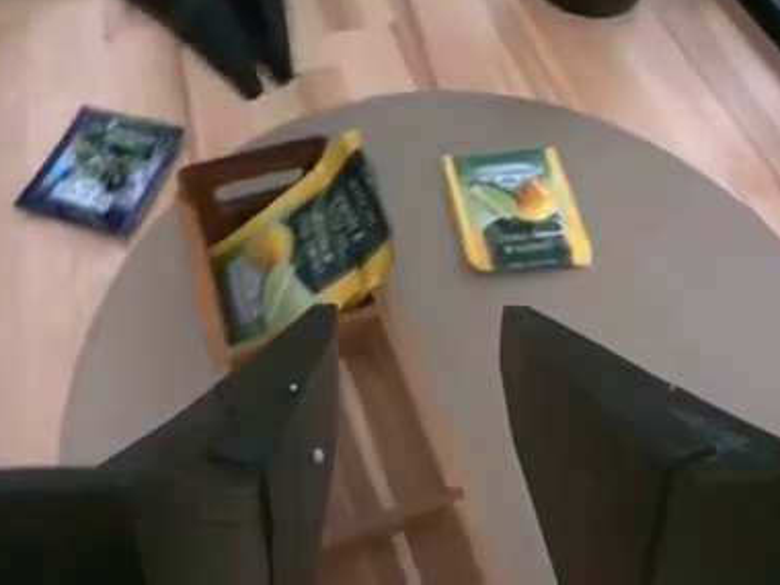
Question: 35 centimetres forward along the gripper axis — would that still leave it short of the yellow-green tea sachet @ 300,247?
Answer: No

Question: If the gripper were to line up with the yellow-green tea sachet @ 300,247, would it shift left or right?
Answer: Left for the yellow-green tea sachet @ 300,247.

